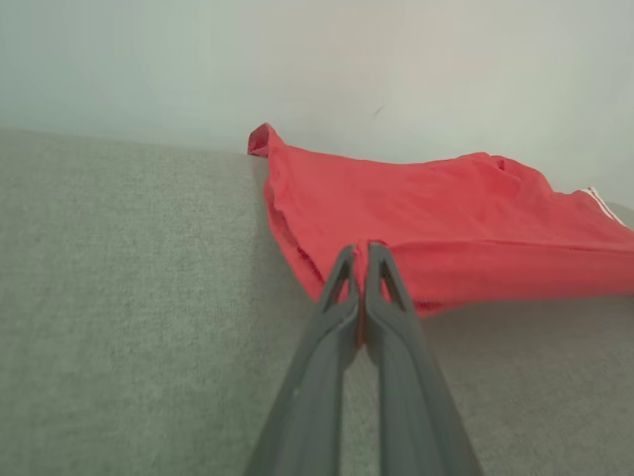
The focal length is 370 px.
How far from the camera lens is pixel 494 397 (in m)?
0.174

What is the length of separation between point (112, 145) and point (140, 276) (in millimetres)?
127

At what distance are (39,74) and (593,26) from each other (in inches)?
25.50

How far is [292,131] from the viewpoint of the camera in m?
0.447

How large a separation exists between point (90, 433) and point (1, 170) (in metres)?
0.154

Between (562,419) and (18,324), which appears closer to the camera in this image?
(18,324)

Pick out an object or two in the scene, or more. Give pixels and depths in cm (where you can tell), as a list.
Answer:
- red cloth (476, 238)
- pale wall (357, 50): 40.5 cm

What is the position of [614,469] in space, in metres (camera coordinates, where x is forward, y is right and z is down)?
(0.161, 0.149, 0.117)

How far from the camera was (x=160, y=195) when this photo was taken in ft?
0.714

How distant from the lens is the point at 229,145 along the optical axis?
1.440ft

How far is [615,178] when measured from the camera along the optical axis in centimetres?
67.8

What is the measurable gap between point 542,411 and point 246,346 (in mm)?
155

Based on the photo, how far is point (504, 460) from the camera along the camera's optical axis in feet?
0.490

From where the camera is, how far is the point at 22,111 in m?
0.364

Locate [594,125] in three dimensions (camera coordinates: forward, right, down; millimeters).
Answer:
(569, 466, -191)

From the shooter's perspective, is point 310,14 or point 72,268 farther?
point 310,14

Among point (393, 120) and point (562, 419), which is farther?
point (393, 120)

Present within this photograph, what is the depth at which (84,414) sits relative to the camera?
0.399 ft
